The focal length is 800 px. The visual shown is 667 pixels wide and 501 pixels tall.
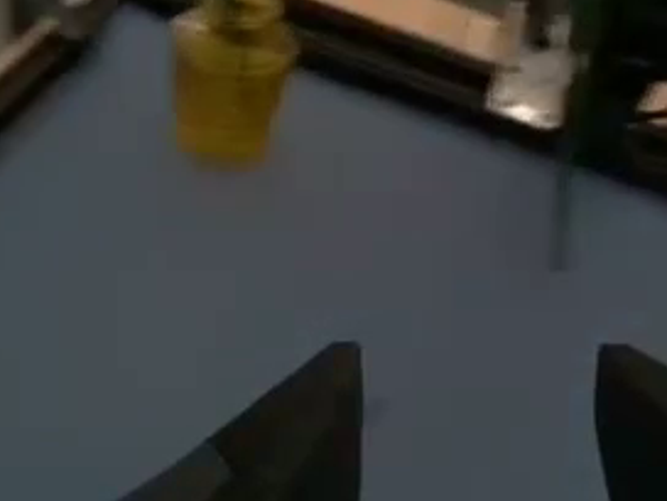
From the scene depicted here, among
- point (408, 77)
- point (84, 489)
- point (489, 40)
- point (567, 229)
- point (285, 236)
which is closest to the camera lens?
point (84, 489)

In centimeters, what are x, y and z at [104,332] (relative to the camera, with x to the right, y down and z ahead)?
(-11.2, 4.1, 40.6)

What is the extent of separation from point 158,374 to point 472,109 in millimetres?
319

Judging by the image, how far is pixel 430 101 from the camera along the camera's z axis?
0.60m

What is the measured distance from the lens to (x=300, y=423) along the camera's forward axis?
0.08m

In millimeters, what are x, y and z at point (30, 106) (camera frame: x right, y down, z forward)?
(-185, -88, 510)

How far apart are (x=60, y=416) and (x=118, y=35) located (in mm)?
310

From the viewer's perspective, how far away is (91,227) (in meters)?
0.45

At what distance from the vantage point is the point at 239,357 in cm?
41.1

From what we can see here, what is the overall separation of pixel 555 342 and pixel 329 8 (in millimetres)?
330

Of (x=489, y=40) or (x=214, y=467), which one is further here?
(x=489, y=40)

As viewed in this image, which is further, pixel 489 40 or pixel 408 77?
pixel 489 40

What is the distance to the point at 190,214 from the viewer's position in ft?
1.55

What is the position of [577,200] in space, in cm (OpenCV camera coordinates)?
(17.8, -3.7, 56.3)

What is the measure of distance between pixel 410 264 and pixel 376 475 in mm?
146

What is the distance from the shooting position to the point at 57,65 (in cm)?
53.4

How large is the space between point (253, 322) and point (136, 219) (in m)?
0.10

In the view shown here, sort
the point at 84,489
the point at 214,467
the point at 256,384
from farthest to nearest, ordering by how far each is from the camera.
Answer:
1. the point at 256,384
2. the point at 84,489
3. the point at 214,467

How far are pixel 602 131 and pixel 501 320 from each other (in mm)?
199

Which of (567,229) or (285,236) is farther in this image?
(567,229)

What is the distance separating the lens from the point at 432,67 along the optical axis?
24.48 inches

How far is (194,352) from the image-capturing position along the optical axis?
1.339 feet

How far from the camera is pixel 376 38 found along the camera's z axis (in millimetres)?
630
